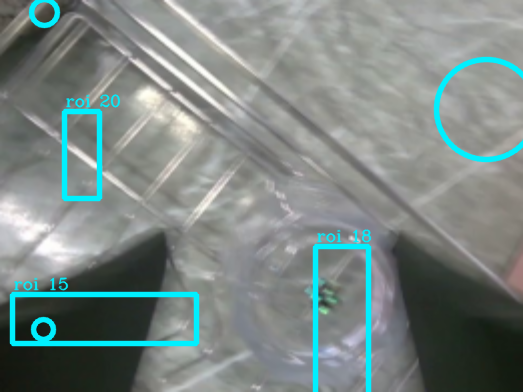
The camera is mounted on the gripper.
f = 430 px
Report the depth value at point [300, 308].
29.2 centimeters.
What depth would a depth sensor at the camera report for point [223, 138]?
28.7 centimeters.
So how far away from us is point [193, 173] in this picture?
28.6 centimeters.
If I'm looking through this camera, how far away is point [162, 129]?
28.4 centimeters.
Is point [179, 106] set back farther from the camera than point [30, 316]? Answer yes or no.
Yes.
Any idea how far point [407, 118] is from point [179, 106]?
15.9 centimeters.
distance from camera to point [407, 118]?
29.6 centimeters.
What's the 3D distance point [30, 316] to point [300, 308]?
22.9 centimeters.
